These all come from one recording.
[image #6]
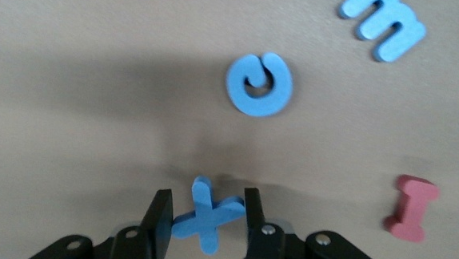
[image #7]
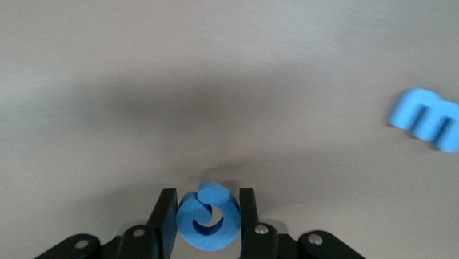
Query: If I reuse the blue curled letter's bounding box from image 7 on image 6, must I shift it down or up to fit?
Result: Up
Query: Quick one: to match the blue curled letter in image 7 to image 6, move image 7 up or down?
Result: Up
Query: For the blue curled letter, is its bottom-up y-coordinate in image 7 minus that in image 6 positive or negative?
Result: Negative
